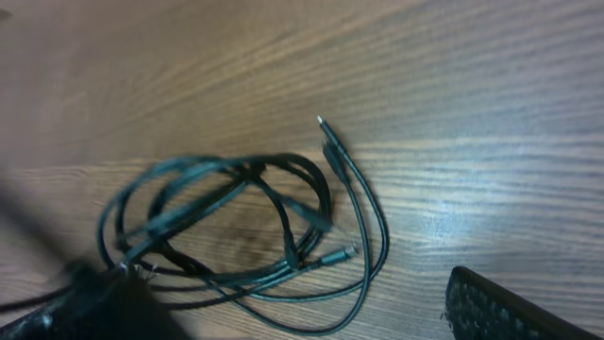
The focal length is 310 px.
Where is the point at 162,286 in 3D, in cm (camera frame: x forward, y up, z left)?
(31.9, -12.4, 14.3)

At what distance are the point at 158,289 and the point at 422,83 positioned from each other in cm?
32.2

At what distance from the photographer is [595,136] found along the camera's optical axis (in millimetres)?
176

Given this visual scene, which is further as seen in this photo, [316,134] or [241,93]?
[241,93]

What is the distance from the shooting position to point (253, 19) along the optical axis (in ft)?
1.08

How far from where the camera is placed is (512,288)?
0.597 feet

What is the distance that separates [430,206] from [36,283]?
0.55m

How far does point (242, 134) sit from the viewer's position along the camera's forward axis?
0.31m

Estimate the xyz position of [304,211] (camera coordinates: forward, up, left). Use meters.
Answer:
(0.257, -0.036, -0.004)

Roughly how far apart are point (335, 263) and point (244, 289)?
0.09 meters

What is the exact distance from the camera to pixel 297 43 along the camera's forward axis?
29.4 centimetres

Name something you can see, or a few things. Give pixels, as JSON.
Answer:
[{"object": "cables", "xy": [236, 222]}]

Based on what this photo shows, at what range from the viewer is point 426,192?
21.5 centimetres

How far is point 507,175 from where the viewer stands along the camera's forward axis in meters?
0.19

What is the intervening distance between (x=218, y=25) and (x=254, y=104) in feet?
0.41

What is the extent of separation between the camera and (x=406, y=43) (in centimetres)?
24.2

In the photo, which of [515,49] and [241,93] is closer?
[515,49]

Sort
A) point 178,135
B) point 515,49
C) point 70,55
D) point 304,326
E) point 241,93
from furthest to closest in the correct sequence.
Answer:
1. point 70,55
2. point 178,135
3. point 241,93
4. point 304,326
5. point 515,49
